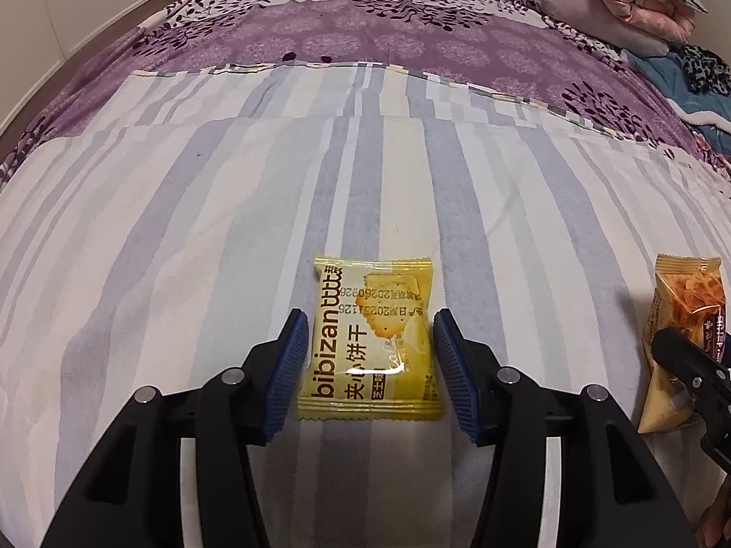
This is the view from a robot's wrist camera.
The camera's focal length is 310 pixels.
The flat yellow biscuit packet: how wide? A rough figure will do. 43 mm.
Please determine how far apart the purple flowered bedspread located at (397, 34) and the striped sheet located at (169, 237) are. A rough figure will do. 510 mm.
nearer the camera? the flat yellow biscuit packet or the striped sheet The flat yellow biscuit packet.
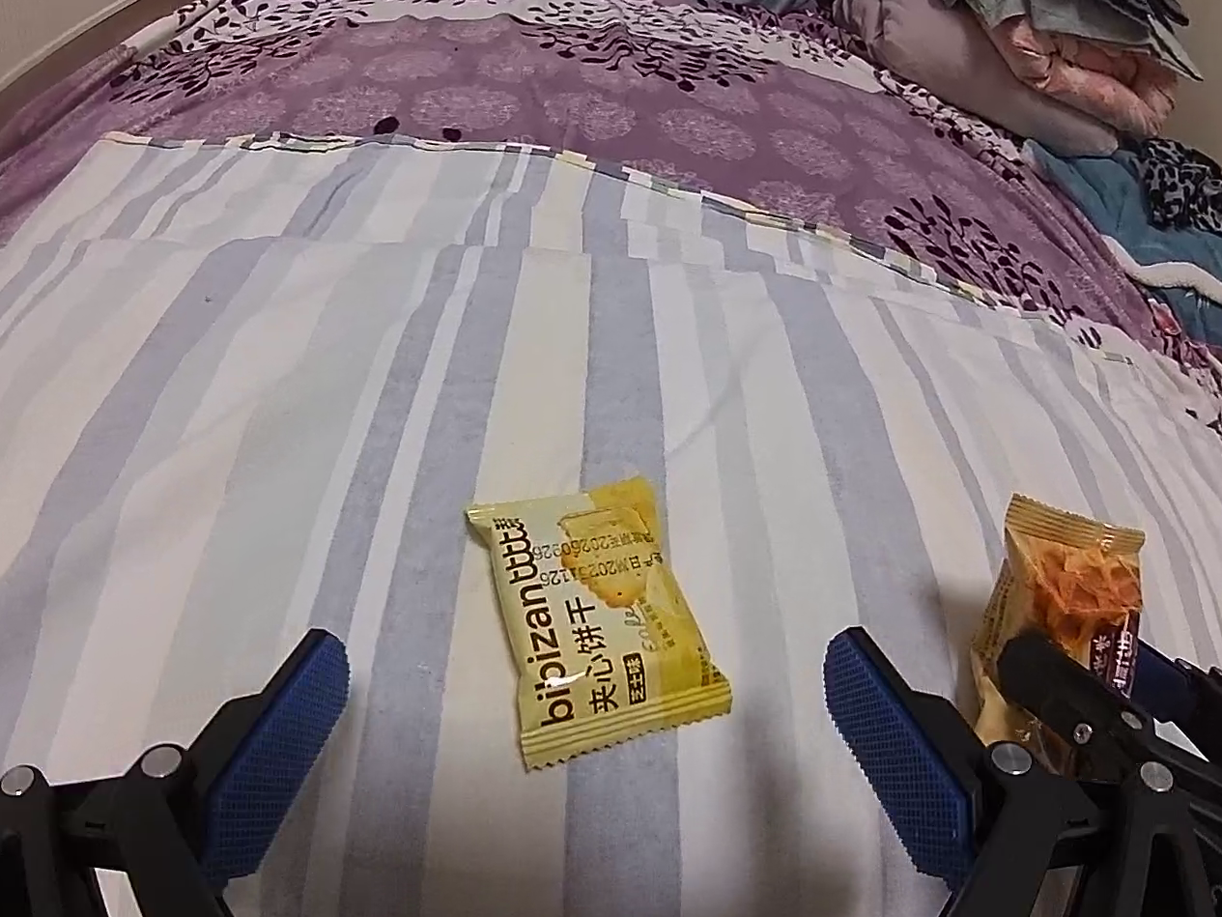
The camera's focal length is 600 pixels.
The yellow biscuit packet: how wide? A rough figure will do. 45 mm.
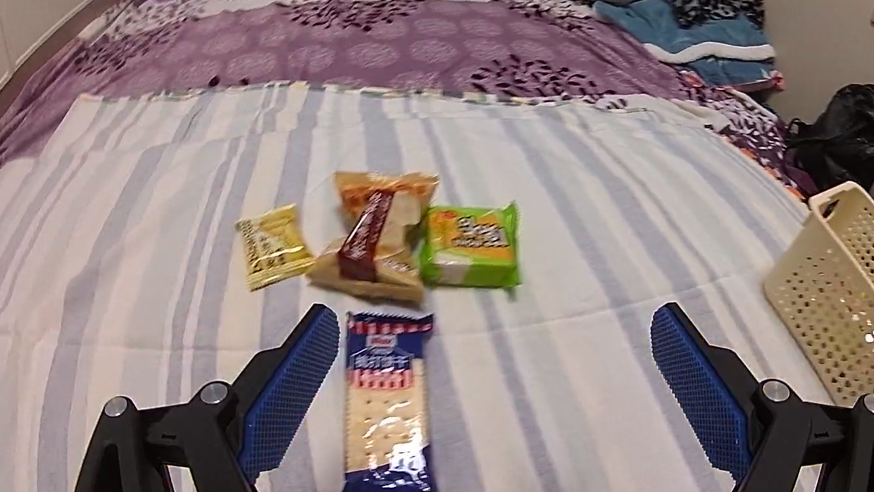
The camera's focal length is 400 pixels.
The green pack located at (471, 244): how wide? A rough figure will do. 69 mm.
